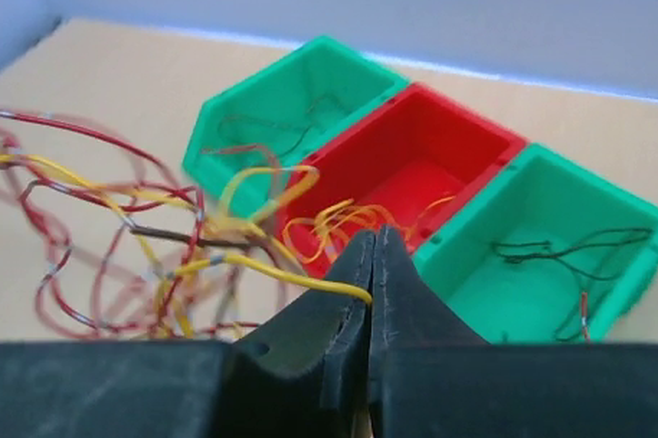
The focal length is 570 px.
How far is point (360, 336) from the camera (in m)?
0.082
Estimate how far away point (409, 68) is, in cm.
64.9
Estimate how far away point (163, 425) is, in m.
0.031
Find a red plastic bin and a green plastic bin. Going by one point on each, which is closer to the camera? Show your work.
Red plastic bin: pixel (421, 150), depth ~ 52.6 cm
Green plastic bin: pixel (543, 198), depth ~ 44.0 cm
Depths: 44.0 < 52.6
Closer to the camera: green plastic bin
